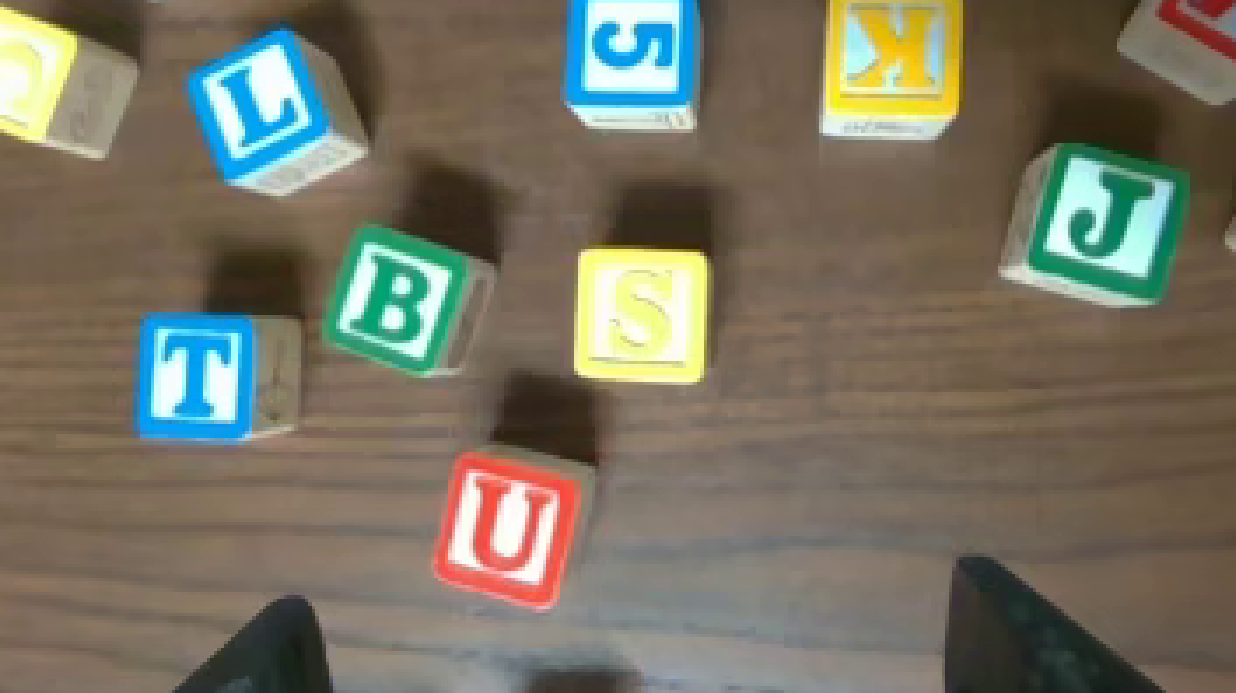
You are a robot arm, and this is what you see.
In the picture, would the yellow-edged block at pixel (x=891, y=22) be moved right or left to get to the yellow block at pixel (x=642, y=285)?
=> left
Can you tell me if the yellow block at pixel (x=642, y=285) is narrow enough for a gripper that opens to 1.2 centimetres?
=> nope
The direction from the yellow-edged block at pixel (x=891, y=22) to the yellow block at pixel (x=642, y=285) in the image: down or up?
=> down
